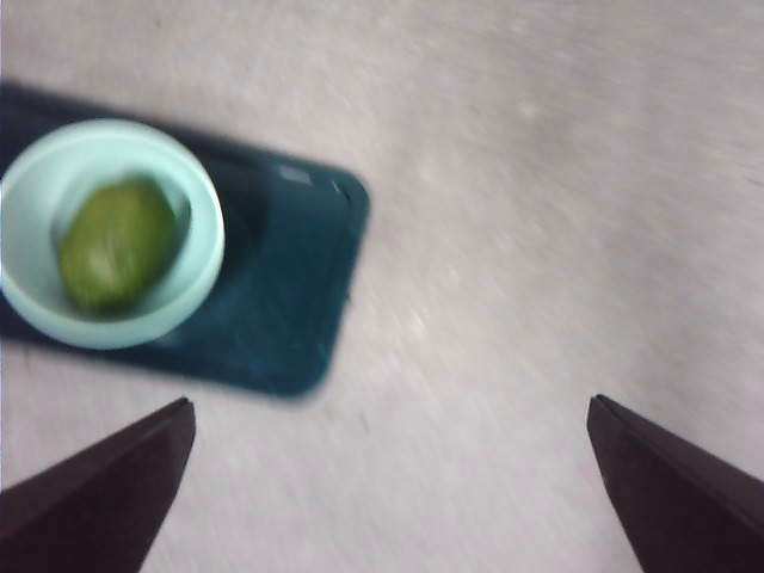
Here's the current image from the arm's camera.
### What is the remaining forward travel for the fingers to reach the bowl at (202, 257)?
About 0.20 meters

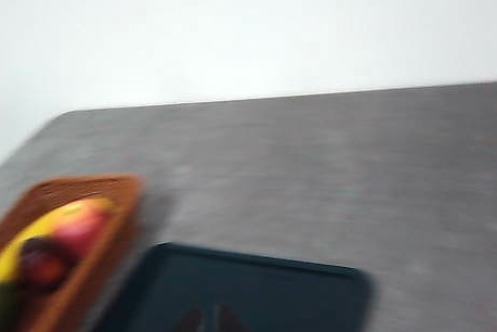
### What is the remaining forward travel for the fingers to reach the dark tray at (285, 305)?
About 0.30 meters

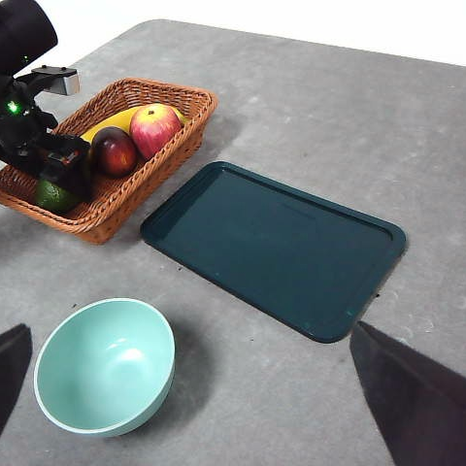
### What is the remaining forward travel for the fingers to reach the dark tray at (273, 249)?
About 0.34 meters

